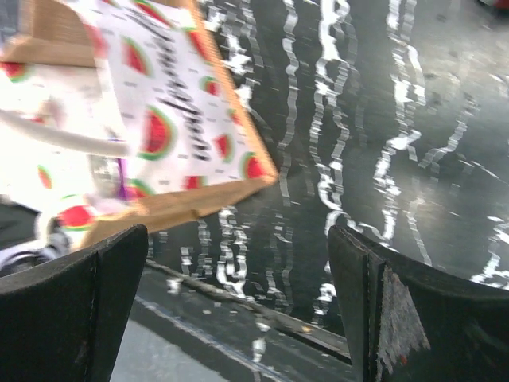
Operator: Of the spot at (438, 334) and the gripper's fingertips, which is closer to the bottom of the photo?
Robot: the spot at (438, 334)
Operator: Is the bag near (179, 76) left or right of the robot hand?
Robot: left
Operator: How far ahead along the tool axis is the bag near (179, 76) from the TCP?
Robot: ~17.0 cm
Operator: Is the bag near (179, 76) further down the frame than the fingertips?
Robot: no
